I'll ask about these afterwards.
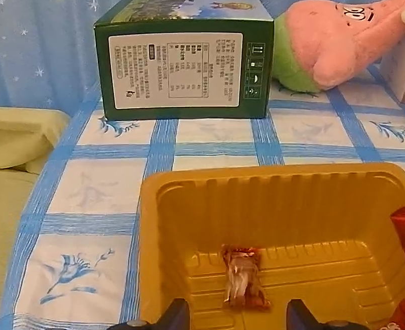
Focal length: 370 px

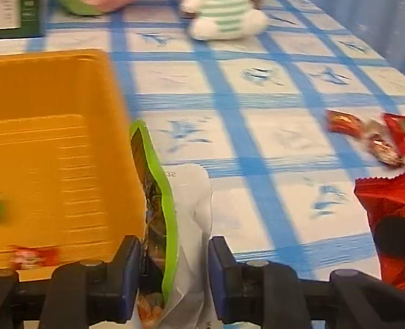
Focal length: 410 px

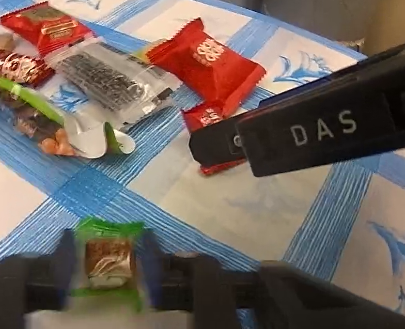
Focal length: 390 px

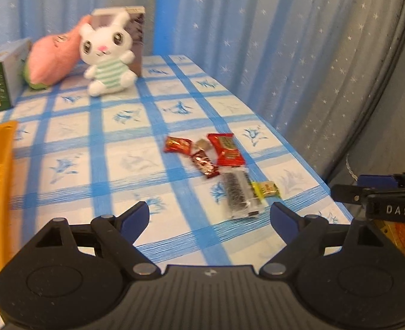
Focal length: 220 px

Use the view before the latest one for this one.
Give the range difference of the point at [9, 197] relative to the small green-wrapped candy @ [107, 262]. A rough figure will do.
2 in.

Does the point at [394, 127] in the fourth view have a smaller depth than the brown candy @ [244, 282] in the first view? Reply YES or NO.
NO.

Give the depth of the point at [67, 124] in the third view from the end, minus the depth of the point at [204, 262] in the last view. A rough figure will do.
7 in.

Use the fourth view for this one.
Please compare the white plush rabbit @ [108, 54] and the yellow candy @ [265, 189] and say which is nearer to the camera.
The yellow candy.

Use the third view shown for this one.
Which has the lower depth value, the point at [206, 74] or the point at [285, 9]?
The point at [206, 74].

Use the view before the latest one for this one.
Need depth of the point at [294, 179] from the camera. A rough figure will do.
8 in.

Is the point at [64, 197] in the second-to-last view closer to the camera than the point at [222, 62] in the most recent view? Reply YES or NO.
YES.

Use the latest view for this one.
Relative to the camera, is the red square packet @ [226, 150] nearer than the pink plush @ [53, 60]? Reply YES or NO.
YES.

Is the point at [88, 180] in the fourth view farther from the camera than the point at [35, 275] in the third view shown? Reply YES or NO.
YES.

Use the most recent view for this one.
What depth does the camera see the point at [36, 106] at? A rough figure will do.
16 in.

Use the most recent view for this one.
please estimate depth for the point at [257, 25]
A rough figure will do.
26 in.

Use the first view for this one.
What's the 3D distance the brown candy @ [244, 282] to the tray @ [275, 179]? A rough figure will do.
3 in.

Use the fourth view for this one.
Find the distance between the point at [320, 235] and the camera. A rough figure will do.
3 in.

